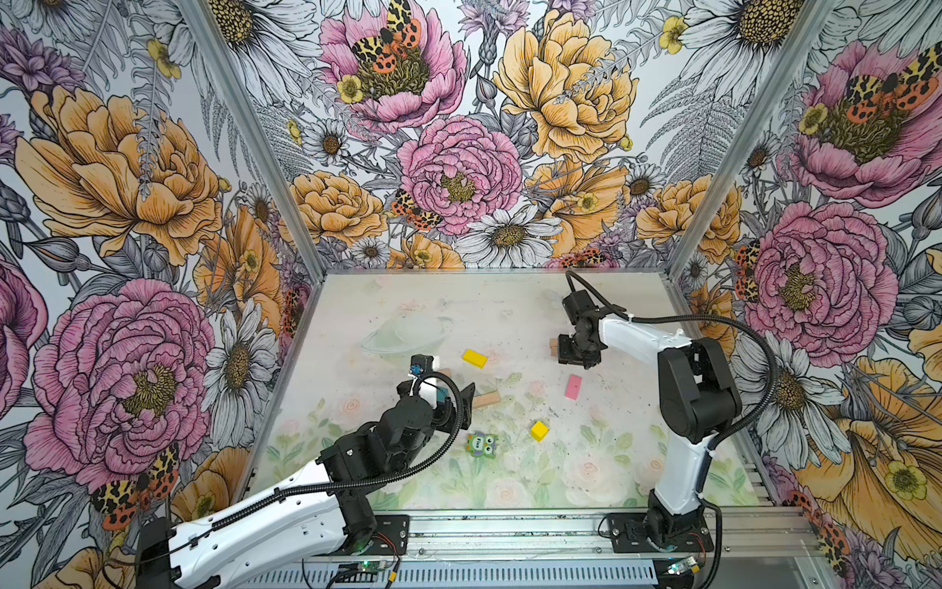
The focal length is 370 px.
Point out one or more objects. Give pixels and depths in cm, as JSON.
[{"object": "green owl toy", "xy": [479, 443], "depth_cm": 86.0}, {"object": "yellow cube block", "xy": [539, 430], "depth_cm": 87.6}, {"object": "aluminium rail", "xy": [433, 534], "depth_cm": 76.9}, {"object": "pink rectangular block", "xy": [572, 388], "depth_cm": 96.4}, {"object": "yellow rectangular block", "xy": [470, 356], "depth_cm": 102.7}]
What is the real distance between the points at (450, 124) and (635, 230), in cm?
64.2
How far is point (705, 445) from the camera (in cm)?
55.8
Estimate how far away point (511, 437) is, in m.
0.889
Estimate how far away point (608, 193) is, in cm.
104.5
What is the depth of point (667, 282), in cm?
124.0
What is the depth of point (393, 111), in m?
0.888
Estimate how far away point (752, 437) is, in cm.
92.7
